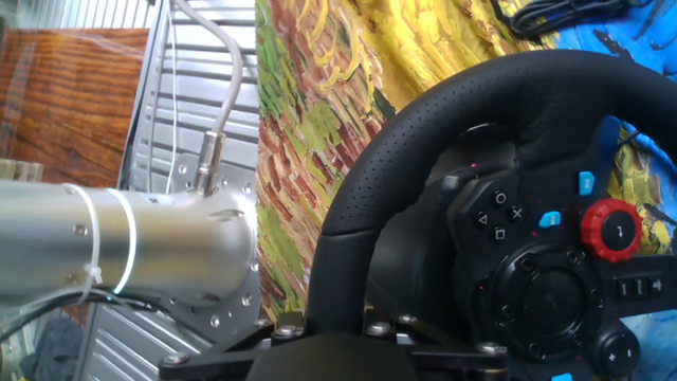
The distance from the camera to the spot at pixel (68, 93) exceeds that to the spot at pixel (261, 65) by 44.0 centimetres.
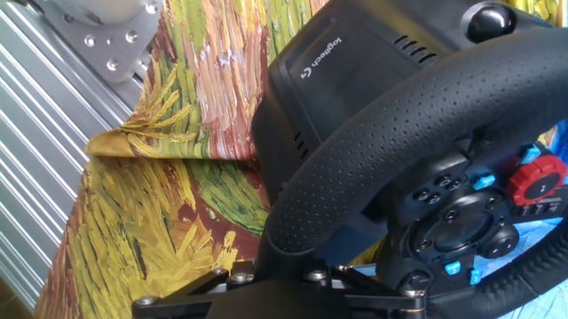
The distance from the camera to the spot at pixel (19, 163) exceeds that to the spot at pixel (552, 177) by 38.9 centimetres.
